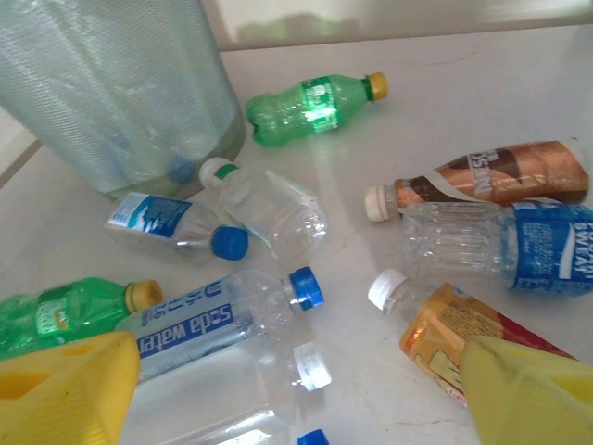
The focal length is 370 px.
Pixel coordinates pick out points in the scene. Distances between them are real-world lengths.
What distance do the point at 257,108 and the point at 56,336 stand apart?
0.293m

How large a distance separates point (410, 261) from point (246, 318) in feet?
0.408

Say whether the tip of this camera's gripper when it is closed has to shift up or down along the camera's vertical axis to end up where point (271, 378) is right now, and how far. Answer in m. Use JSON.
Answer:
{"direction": "down", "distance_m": 0.067}

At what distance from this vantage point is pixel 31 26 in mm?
241

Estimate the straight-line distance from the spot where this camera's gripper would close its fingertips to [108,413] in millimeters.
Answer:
46

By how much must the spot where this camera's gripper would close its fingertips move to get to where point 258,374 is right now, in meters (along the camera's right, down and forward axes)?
(-0.025, 0.064, 0.140)

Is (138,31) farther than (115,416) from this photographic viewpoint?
Yes

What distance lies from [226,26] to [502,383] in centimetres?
69.1

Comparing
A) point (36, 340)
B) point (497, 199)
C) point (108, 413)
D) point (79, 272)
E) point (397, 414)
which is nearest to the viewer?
point (108, 413)

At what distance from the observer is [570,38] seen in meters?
0.425

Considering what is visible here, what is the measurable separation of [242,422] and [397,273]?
0.471 feet

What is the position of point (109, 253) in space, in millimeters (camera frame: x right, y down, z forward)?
(-210, 35, 411)

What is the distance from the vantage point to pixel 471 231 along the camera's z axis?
0.813ft

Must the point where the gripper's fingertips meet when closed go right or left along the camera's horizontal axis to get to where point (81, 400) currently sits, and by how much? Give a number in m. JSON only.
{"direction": "left", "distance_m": 0.044}

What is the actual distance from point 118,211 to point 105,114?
0.323ft

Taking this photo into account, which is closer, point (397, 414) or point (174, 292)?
point (397, 414)

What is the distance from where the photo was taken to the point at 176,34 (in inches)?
12.80

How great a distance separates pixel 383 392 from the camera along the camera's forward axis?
257 mm

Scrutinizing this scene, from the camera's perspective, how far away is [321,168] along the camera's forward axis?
405mm

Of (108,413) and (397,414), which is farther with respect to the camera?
(397,414)

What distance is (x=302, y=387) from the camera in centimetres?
24.5

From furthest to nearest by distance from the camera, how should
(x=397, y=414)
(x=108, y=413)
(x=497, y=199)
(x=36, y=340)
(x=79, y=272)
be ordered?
(x=79, y=272), (x=36, y=340), (x=497, y=199), (x=397, y=414), (x=108, y=413)

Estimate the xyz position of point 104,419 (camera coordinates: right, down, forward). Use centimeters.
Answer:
(-4.2, 4.3, 8.0)

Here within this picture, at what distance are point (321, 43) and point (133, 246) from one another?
1.435ft

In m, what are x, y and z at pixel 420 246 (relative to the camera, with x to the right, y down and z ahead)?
(0.089, 0.017, 0.257)

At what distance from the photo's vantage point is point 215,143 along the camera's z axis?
41.2 centimetres

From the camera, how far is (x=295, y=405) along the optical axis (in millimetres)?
247
